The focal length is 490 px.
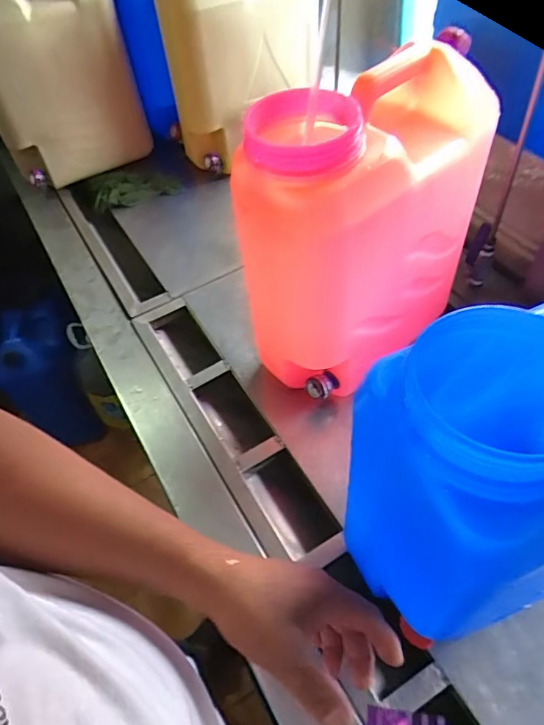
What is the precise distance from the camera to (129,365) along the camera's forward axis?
2.783ft

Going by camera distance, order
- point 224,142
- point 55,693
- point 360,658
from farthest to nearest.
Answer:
1. point 224,142
2. point 360,658
3. point 55,693

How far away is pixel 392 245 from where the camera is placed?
56.1 cm

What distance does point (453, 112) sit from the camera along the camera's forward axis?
1.966 ft

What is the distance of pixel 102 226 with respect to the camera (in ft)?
3.778

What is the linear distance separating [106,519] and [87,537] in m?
0.017

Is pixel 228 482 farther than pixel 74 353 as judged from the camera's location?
No

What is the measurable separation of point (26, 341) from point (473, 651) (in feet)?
3.585

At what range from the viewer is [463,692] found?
1.735 ft

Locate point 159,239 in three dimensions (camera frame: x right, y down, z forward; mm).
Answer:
(-255, -278, 1116)

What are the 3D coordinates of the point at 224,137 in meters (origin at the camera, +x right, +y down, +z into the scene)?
(-0.105, -0.497, 1.093)

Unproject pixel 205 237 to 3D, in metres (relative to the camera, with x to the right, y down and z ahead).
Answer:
(-0.144, -0.269, 1.069)

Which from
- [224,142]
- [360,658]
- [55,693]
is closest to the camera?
[55,693]

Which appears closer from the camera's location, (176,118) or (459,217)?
(459,217)

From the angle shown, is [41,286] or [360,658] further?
[41,286]

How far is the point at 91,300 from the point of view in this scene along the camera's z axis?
94.8cm

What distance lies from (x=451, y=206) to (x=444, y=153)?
0.070m

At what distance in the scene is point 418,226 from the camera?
1.898ft

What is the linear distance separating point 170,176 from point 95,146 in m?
0.209

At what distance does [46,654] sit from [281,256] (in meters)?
0.422

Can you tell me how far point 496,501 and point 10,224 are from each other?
1537 millimetres

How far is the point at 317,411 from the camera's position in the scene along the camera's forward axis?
78.0 cm

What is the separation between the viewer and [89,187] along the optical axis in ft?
3.891
